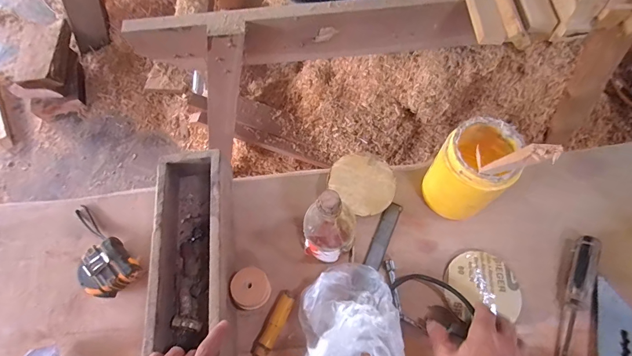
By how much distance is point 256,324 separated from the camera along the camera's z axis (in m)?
0.472

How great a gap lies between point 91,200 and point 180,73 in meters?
1.173

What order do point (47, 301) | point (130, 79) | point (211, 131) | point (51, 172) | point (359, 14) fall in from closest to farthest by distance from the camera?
point (47, 301)
point (359, 14)
point (211, 131)
point (51, 172)
point (130, 79)

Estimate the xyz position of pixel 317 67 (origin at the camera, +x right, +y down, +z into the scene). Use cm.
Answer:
(0.6, -44.6, 136.0)

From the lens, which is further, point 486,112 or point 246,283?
point 486,112

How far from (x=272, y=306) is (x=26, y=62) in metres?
1.735

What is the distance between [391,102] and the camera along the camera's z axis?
3.772 feet

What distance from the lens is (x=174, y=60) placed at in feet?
2.706

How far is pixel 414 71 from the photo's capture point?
107.8 cm

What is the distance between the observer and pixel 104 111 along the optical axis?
1.594 metres

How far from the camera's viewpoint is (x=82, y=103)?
62.66 inches

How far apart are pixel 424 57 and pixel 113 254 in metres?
0.972

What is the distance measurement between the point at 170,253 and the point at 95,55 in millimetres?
1705

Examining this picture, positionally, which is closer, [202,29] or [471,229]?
[471,229]

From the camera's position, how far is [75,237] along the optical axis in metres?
0.533

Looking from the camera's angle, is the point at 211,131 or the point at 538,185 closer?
the point at 538,185

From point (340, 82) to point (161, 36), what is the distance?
70.6 cm

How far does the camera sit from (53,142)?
1529mm

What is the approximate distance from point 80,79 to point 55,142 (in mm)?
342

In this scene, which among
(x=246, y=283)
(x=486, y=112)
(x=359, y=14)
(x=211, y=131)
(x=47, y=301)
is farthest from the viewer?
(x=486, y=112)

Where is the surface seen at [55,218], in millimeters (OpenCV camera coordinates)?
(-422, 66, 546)

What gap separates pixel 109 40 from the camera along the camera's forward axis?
169.7 cm

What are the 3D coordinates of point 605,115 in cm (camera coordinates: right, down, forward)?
(115.9, -25.2, 135.0)
